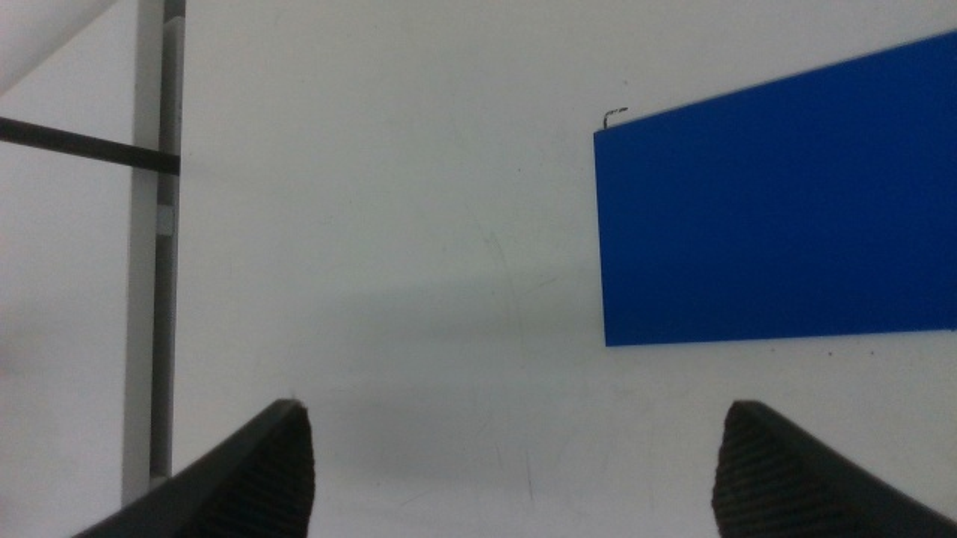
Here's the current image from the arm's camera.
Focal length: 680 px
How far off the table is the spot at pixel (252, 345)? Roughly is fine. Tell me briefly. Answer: The spot at pixel (252, 345) is 0 millimeters above the table.
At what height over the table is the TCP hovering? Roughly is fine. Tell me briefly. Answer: The tool tip's height over the table is 172 millimeters.
